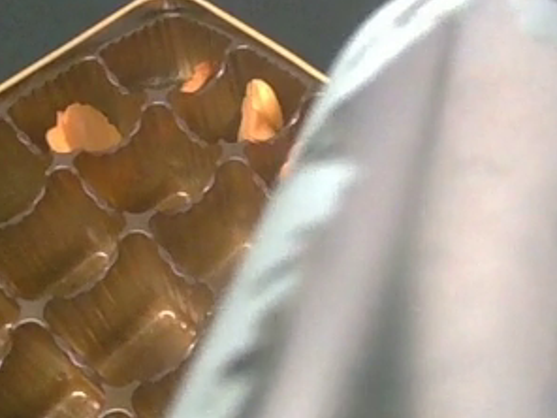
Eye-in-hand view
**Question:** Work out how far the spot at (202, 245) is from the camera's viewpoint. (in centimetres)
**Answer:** Roughly 29.4 cm from the viewpoint.

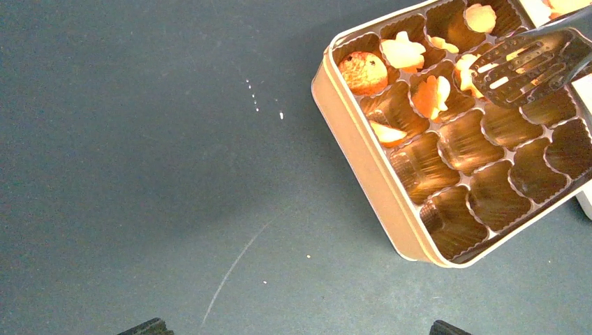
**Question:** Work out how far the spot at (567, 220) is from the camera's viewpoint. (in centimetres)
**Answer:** Roughly 28.1 cm from the viewpoint.

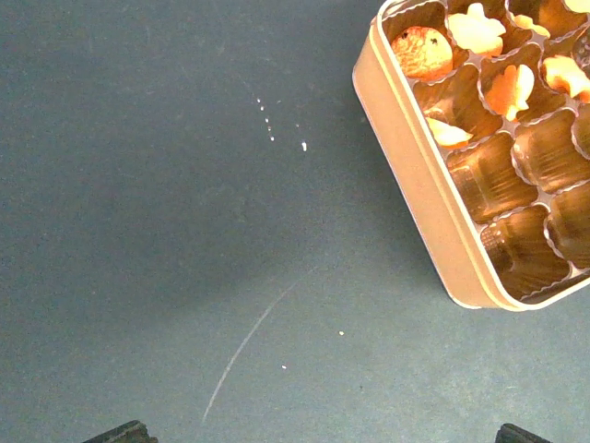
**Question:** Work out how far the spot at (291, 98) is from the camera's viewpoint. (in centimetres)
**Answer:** Roughly 25.9 cm from the viewpoint.

